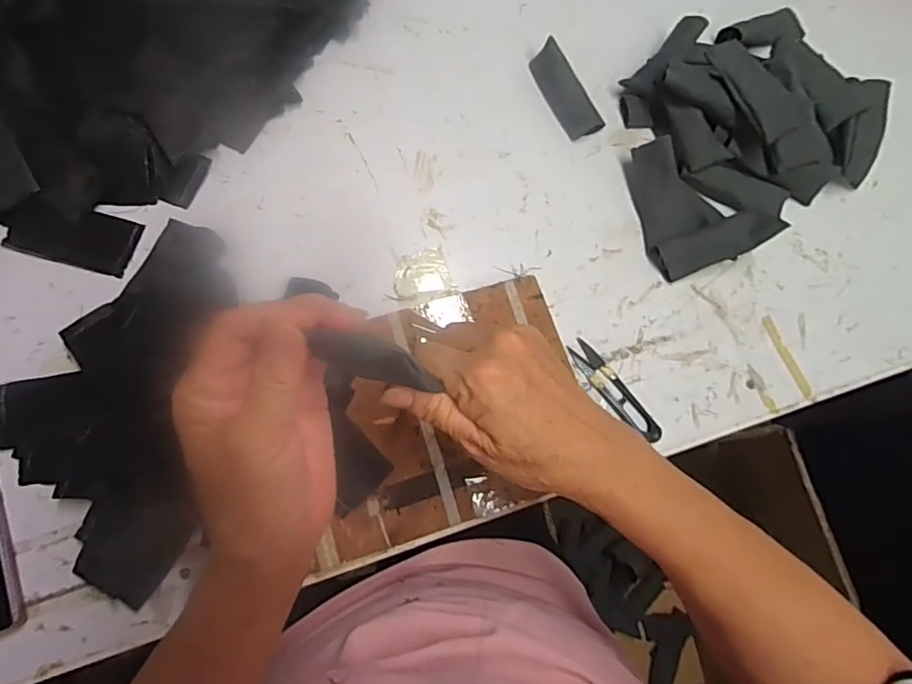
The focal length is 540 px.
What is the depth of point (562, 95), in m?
0.542
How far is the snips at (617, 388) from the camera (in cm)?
46.6
